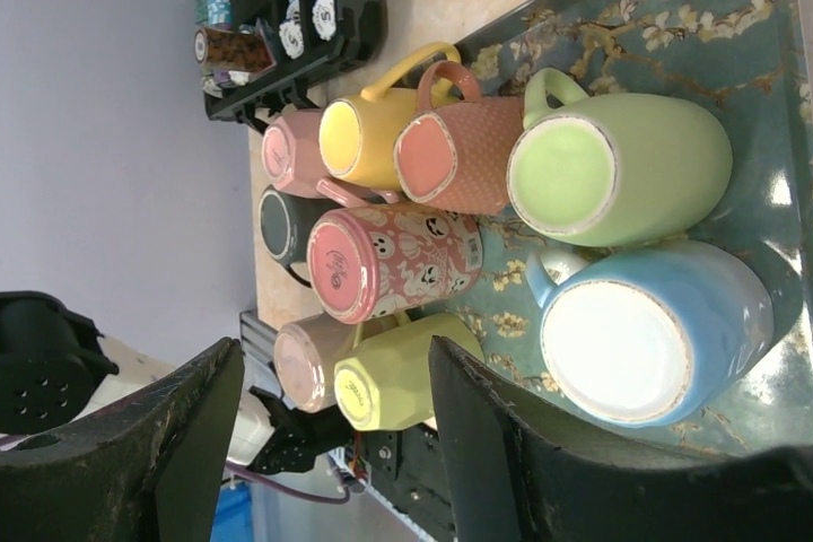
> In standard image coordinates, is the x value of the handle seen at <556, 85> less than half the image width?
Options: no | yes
no
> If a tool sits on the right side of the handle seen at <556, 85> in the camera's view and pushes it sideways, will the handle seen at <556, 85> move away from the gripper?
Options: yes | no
no
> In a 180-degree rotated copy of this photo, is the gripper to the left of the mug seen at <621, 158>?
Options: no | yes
no
